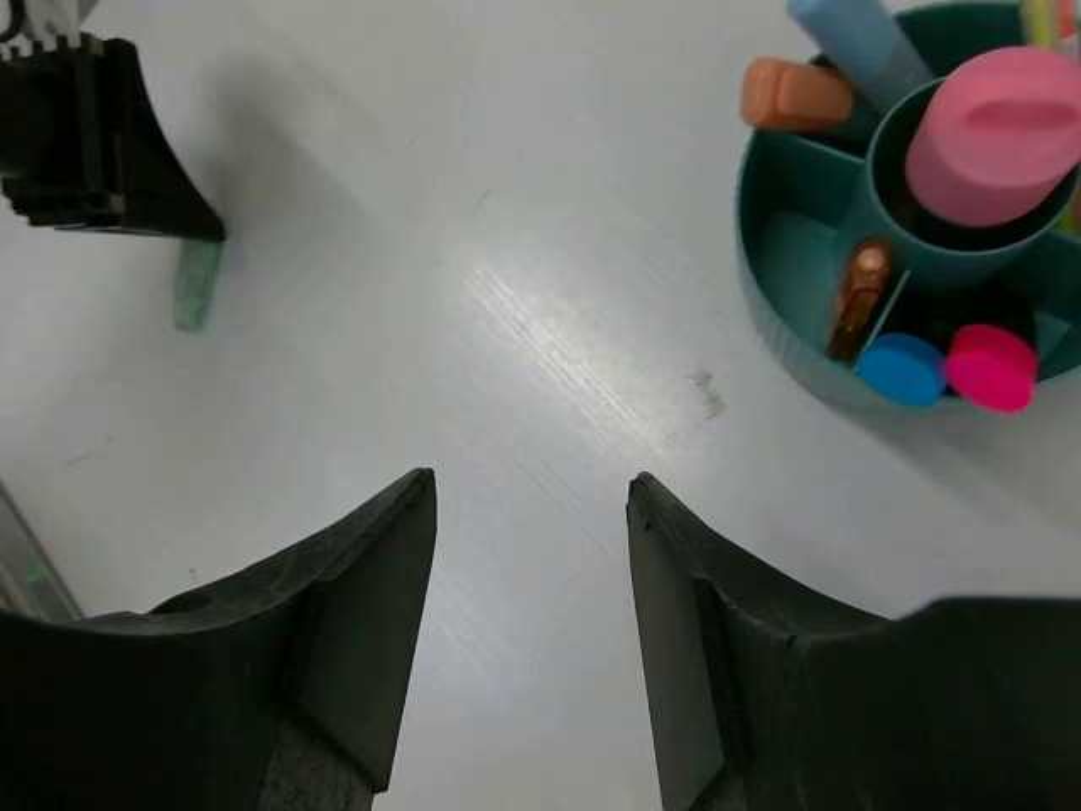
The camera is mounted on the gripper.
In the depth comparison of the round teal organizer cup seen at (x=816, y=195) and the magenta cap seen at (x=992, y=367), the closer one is the magenta cap.
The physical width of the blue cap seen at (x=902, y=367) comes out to 26 mm.
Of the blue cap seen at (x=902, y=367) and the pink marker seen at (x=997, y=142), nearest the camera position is the pink marker.
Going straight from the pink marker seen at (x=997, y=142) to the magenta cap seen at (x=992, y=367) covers 67 mm.
